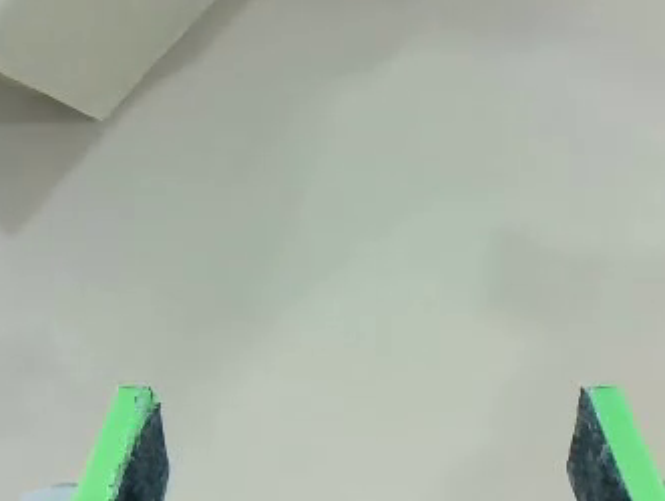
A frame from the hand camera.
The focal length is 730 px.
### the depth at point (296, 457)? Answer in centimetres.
34.9

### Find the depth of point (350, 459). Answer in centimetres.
34.7

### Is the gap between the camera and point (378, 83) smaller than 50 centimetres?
yes

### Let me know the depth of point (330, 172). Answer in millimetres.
342

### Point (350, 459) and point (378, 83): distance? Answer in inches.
7.2

